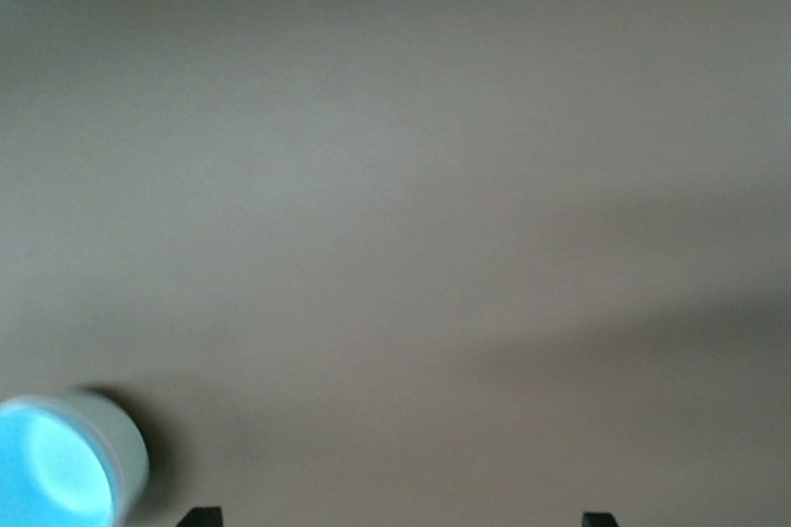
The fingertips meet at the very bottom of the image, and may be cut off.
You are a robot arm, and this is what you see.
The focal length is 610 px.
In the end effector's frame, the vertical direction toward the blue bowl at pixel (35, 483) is down.
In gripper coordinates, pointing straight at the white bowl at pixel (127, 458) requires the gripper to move down.
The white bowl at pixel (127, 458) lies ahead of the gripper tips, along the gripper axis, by 0.270 meters.
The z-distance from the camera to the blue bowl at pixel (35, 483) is 0.456 meters.
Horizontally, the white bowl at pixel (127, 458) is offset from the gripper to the left.
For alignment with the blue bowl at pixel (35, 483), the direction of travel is left.
